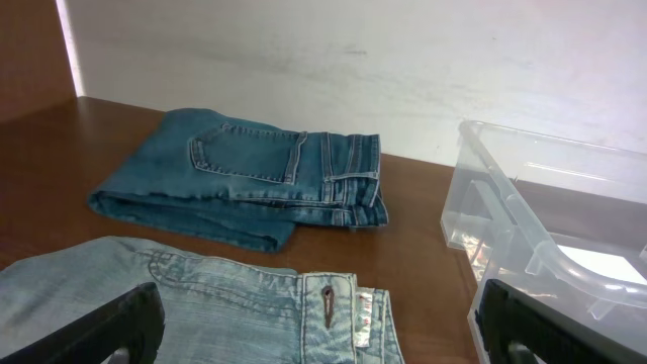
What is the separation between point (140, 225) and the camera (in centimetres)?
35.1

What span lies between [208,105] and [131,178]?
0.980 feet

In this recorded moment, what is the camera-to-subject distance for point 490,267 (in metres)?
0.28

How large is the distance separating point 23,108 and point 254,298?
1.902 feet

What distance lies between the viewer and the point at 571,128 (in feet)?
1.82

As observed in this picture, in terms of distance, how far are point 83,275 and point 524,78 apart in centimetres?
63.0

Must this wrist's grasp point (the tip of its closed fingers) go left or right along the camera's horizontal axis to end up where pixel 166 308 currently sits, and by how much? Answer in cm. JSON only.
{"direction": "left", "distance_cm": 11.7}

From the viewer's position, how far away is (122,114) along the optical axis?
597 mm

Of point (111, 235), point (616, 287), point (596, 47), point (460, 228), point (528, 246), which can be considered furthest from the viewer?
point (596, 47)

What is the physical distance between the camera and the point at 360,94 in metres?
0.58

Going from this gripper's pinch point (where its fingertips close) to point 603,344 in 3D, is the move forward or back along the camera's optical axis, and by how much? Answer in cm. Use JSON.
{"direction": "back", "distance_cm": 3.6}

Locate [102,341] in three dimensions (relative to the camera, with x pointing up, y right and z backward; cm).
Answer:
(-3.4, -4.8, -7.0)

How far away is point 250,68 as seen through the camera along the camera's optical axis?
0.58 metres

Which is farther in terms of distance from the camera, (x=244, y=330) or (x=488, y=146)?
(x=488, y=146)

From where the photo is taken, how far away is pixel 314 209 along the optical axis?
37.3 centimetres

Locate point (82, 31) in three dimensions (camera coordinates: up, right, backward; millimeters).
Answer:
(276, -442, -592)

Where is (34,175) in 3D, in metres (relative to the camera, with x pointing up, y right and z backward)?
(0.009, -0.360, -0.404)

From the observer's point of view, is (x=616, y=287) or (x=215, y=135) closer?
(x=616, y=287)

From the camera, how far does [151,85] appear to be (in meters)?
0.62

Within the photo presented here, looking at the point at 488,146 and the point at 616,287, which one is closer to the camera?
the point at 616,287

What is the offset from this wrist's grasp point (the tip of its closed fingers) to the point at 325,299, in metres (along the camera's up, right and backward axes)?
(-0.058, 0.001, -0.163)

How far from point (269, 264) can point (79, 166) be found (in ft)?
1.01

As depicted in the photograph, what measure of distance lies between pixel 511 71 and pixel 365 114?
0.24 meters

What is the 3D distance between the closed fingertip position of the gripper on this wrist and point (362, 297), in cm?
18.8

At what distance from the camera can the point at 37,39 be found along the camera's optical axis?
54.9 cm

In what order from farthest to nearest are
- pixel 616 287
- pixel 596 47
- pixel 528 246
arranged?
pixel 596 47 > pixel 528 246 > pixel 616 287

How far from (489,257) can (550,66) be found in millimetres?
385
